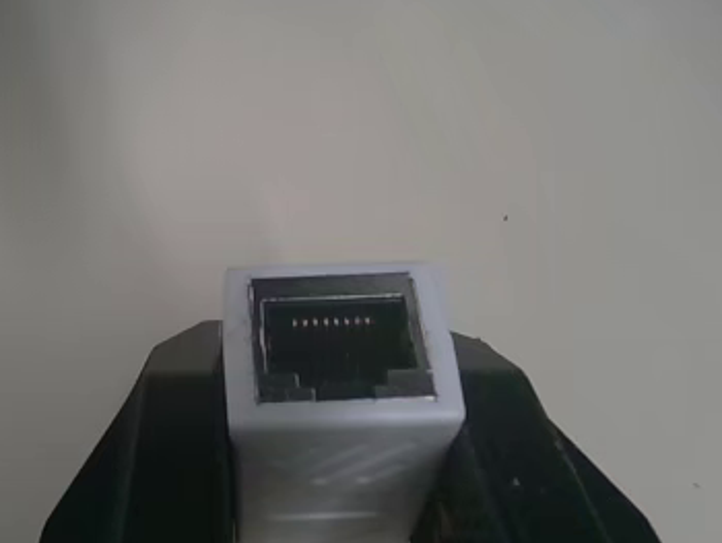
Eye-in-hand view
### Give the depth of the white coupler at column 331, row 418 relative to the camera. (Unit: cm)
7 cm.

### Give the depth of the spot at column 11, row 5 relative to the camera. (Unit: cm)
13 cm.

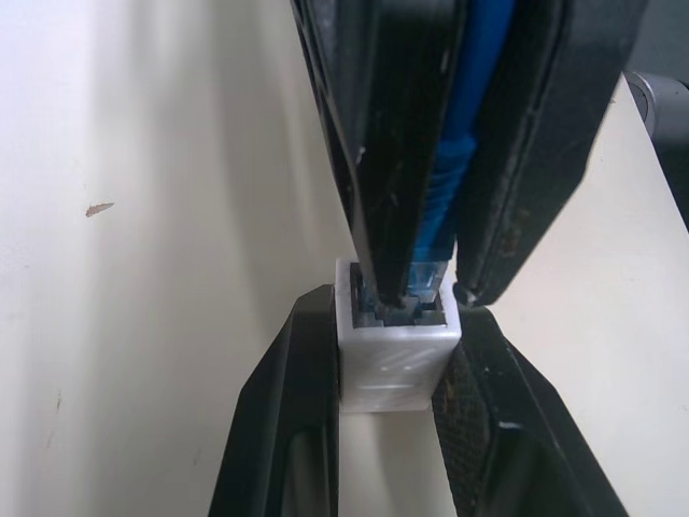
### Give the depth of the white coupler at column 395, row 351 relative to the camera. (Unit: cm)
7 cm.

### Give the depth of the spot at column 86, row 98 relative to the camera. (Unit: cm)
12 cm.

